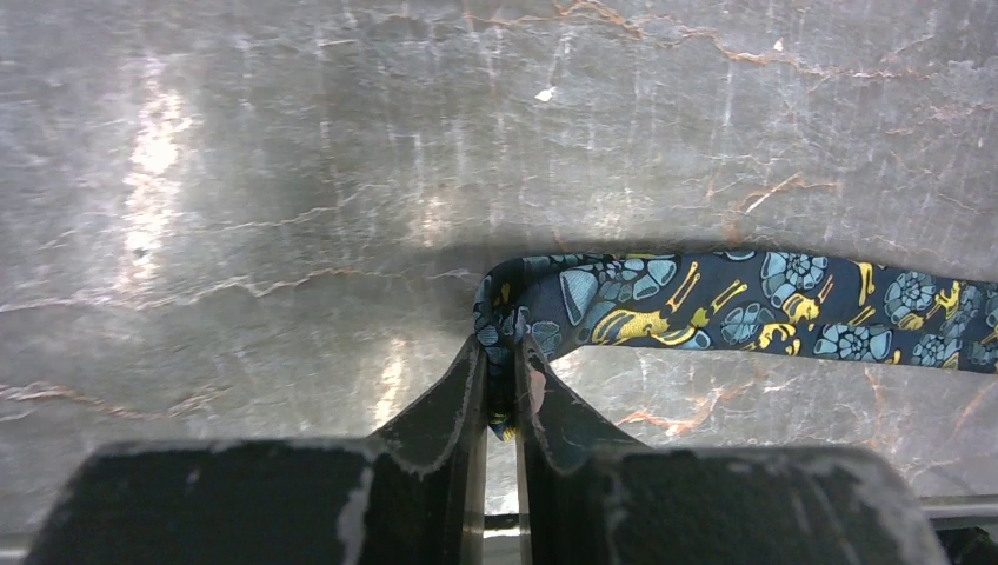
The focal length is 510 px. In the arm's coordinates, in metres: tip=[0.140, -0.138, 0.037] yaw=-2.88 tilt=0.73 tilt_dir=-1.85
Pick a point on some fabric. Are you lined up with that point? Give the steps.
Fabric: pixel (798, 305)
Going straight down, the gripper lands at: (463, 315)
Error right in the picture ≈ 0.166 m
Error up in the picture ≈ -0.018 m
Picture right, in the arm's axes = (cos(yaw), sin(yaw)) = (cos(-2.88), sin(-2.88)) = (-0.966, -0.259)
Picture up, in the arm's axes = (-sin(yaw), cos(yaw)) = (0.259, -0.966)
Move = error right × picture right + error up × picture up = 0.166 × (-0.966, -0.259) + (-0.018) × (0.259, -0.966) = (-0.165, -0.026) m
Goal = tip + move = (0.140, -0.138) + (-0.165, -0.026) = (-0.025, -0.164) m
Distance to move = √((-0.165)² + (-0.026)²) = 0.167 m
Lined up (within 0.02 m)? 0.167 ≥ 0.02, so no
